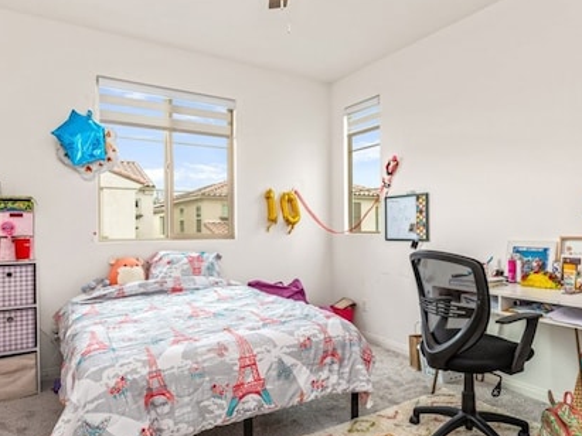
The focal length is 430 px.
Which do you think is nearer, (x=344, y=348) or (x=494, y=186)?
(x=344, y=348)

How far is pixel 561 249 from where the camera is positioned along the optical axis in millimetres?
2564

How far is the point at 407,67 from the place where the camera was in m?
3.84

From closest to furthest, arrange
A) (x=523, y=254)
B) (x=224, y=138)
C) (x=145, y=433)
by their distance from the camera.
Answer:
(x=145, y=433), (x=523, y=254), (x=224, y=138)

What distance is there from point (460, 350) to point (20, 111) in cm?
352

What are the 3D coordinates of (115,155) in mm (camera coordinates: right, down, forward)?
(-1469, -526, 3780)

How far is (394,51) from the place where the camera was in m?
3.96

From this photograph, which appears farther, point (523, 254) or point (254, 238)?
point (254, 238)

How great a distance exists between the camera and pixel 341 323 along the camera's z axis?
7.99 ft

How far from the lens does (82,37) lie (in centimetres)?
369

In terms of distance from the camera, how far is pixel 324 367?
2287 millimetres

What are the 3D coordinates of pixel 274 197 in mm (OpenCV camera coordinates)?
(-161, -205, 4434)

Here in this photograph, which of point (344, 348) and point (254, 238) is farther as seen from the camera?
point (254, 238)

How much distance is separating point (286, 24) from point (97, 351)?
2.77 meters

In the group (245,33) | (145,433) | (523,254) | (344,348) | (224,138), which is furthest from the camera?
(224,138)

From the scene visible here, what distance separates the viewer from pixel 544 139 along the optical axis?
108 inches

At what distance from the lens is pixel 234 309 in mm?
2830

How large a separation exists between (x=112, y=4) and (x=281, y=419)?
311cm

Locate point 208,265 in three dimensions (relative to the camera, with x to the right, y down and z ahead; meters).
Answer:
(-0.72, 0.43, 3.85)

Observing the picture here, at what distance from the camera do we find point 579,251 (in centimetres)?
246

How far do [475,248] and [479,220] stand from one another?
0.22 meters

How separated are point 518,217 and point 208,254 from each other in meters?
2.58

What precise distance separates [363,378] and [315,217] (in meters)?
2.52
